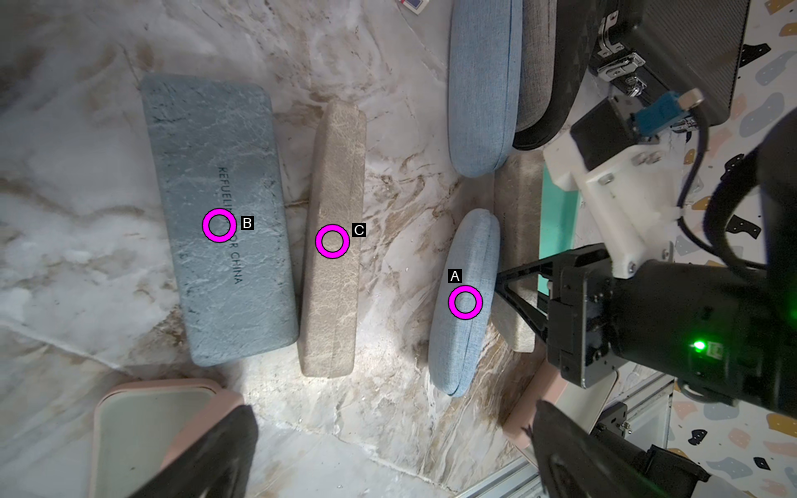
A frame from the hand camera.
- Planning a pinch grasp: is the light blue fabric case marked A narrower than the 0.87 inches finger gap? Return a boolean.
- false
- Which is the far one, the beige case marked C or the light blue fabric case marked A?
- the light blue fabric case
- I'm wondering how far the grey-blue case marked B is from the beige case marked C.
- 2.7 inches
